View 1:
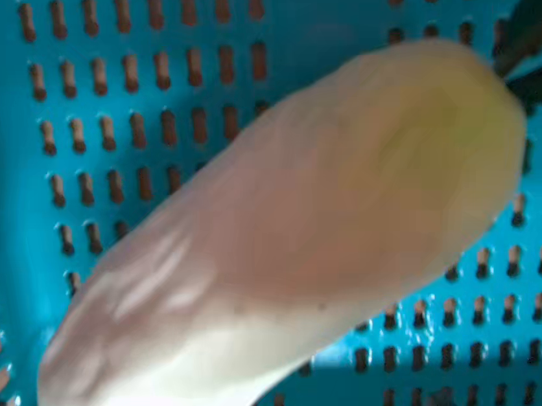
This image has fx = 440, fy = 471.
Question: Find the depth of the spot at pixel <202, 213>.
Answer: 9.2 centimeters

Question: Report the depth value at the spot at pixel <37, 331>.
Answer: 13.8 centimeters

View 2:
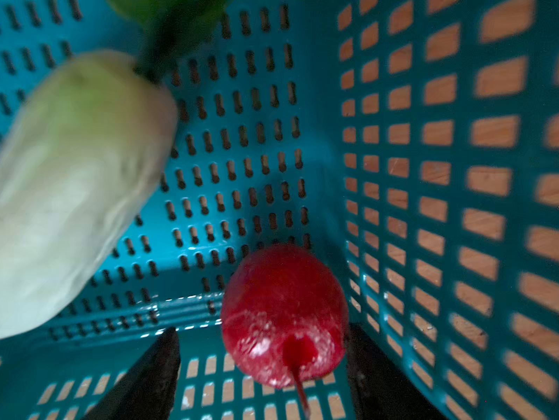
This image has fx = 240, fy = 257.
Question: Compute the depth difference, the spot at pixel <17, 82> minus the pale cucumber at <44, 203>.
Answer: 2.6 centimeters

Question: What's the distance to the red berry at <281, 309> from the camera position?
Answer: 9.5 centimeters

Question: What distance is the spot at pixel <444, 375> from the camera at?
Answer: 8.7 centimeters

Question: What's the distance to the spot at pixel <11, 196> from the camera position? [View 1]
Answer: 12.4 centimeters

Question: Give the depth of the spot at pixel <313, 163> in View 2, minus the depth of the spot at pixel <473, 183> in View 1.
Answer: 4.3 centimeters

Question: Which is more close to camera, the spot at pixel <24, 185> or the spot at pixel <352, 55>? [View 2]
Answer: The spot at pixel <24, 185>

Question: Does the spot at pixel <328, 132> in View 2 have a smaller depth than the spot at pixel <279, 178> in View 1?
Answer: No

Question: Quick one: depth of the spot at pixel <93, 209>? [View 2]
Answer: 7.9 centimeters

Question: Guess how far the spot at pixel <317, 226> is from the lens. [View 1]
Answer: 8.4 centimeters

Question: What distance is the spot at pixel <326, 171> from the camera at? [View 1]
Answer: 8.3 centimeters

